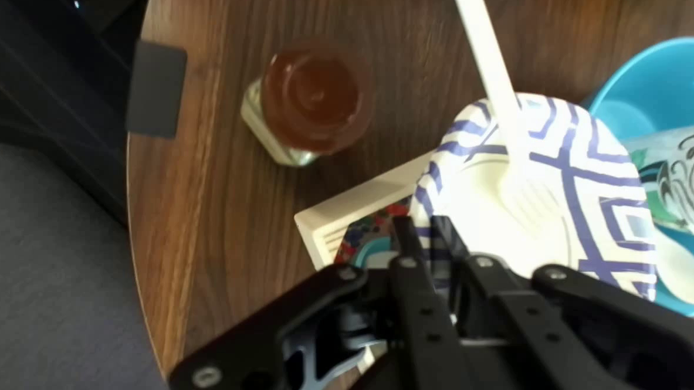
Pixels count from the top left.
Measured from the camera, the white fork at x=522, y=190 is 0.194 meters away.
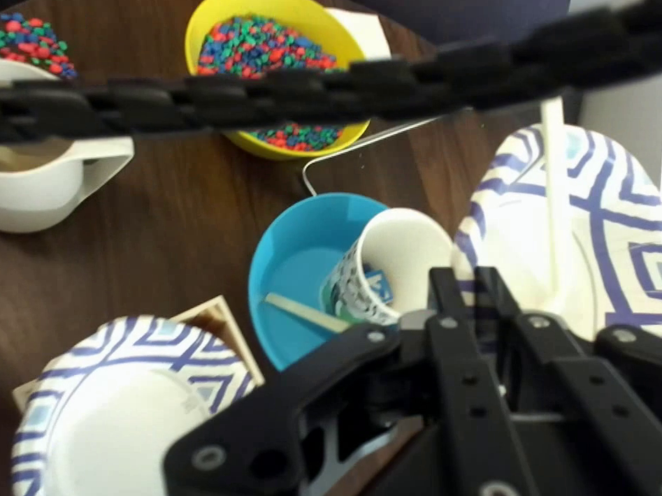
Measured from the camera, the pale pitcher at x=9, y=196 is 0.333 meters away.
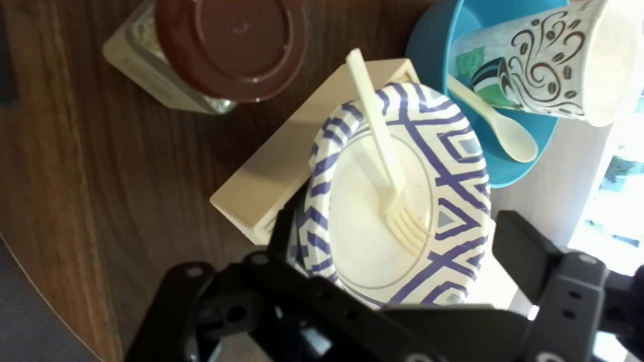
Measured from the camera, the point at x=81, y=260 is 0.187 meters away.
